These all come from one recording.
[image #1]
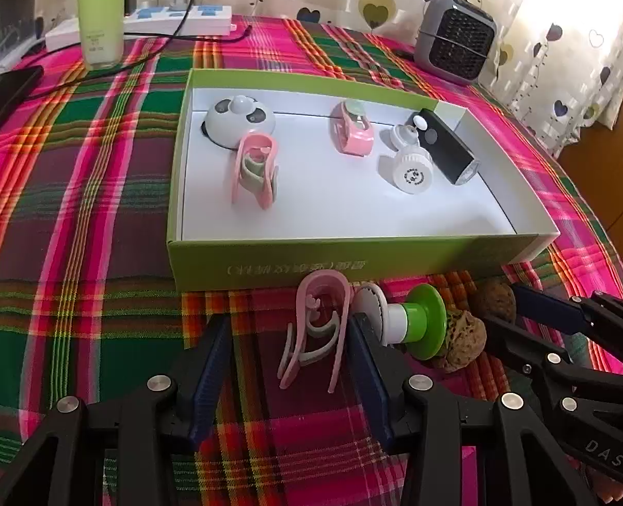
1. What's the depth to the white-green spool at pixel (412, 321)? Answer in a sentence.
It's 12.1 cm away.
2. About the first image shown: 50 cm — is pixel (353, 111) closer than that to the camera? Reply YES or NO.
YES
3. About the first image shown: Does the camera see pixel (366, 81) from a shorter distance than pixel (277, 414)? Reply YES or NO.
NO
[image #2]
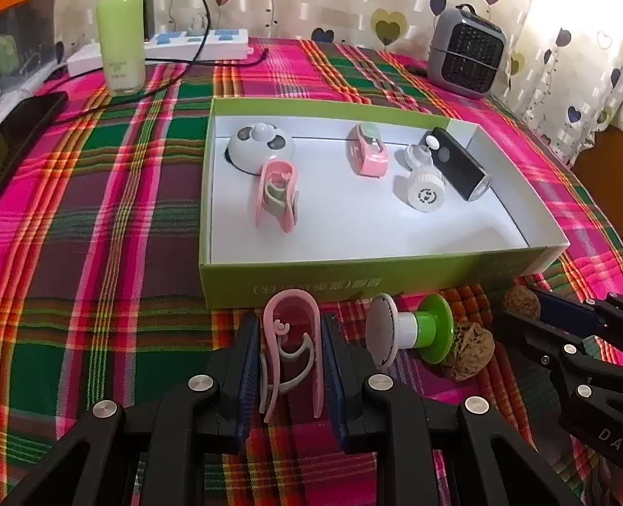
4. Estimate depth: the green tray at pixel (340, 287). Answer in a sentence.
It's about 14.4 cm away.
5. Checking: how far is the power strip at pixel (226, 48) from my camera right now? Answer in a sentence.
It's 32.4 cm away.
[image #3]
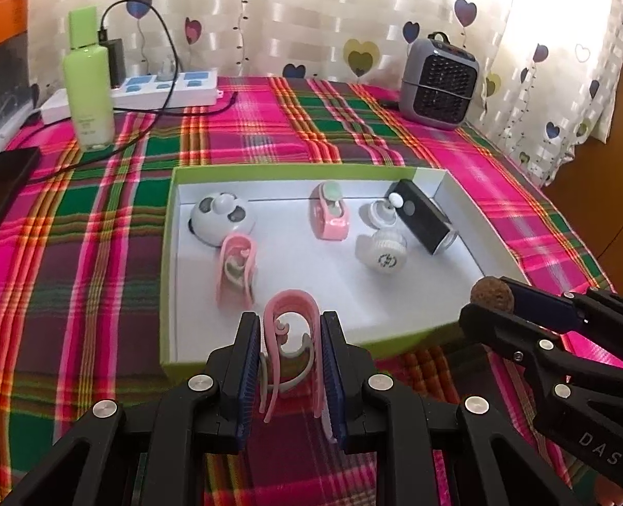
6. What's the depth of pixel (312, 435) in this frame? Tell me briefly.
Depth: 14.3 cm.
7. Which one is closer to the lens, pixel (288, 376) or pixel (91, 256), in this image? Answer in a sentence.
Pixel (288, 376) is nearer.
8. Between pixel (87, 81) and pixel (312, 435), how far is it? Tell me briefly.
Around 33.1 cm.
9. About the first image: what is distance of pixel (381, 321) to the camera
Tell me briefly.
Close to 11.6 cm.
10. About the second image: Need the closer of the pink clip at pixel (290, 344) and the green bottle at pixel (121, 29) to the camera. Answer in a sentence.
I'd say the pink clip.
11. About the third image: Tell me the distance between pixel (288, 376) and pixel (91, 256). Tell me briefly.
Roughly 16.3 cm in a straight line.
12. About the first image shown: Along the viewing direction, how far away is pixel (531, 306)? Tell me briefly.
Estimated at 15.5 cm.
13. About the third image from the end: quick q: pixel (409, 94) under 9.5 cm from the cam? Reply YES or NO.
NO
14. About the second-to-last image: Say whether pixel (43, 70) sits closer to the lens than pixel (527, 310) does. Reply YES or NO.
NO
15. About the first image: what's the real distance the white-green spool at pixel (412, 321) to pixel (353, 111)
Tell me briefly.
Around 15.4 cm, point to point.
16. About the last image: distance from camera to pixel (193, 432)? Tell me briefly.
Approximately 6.1 cm.
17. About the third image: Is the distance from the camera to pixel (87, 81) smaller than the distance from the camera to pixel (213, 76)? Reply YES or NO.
YES
